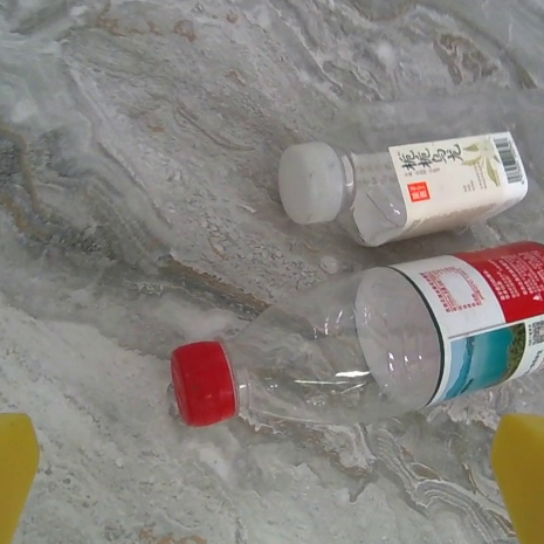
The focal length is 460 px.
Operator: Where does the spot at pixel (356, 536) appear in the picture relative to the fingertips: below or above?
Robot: The spot at pixel (356, 536) appears below the fingertips in the picture.
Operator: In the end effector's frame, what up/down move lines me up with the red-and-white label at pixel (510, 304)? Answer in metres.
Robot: For the arm to point straight at the red-and-white label at pixel (510, 304), its up/down shift in the end effector's frame is 0.029 m down.
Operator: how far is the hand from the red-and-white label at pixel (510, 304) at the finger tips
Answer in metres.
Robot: The fingertips are 0.153 m from the red-and-white label at pixel (510, 304).
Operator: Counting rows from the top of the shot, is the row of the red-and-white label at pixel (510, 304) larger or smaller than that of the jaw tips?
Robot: The row number is smaller for the red-and-white label at pixel (510, 304).
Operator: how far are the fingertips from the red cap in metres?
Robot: The gap is 0.083 m.
